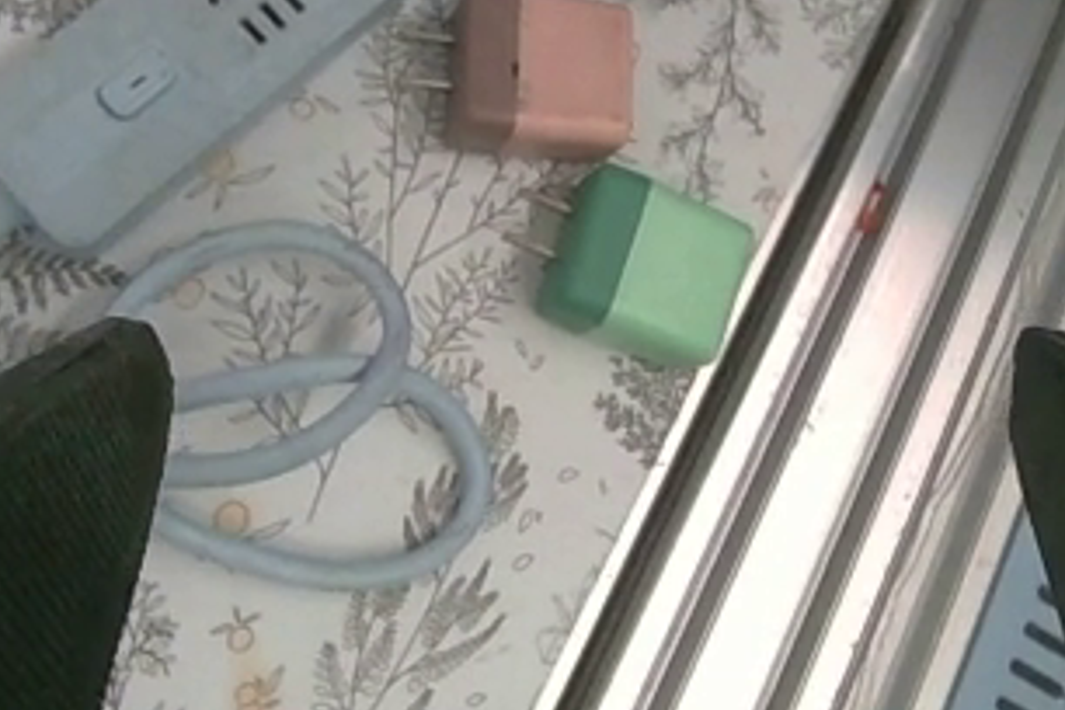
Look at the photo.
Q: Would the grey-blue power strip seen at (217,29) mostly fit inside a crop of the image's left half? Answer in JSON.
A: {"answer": "yes"}
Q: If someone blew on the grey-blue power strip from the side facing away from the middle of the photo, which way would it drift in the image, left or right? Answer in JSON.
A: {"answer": "right"}
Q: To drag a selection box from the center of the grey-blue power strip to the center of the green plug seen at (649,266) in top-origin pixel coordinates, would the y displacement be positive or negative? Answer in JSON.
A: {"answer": "positive"}
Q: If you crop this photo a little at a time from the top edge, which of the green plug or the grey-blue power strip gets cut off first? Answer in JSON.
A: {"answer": "the grey-blue power strip"}
